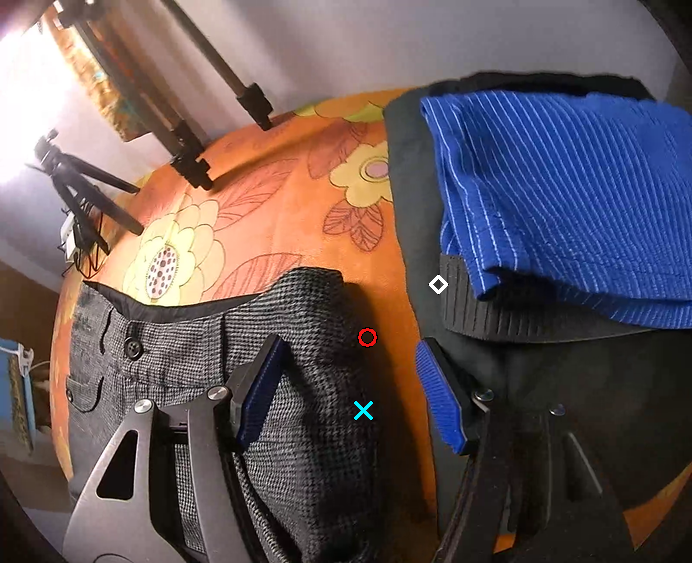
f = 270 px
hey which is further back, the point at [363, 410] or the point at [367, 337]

point at [367, 337]

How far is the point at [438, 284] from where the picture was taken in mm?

121

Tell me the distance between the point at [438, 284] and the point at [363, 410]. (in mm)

67

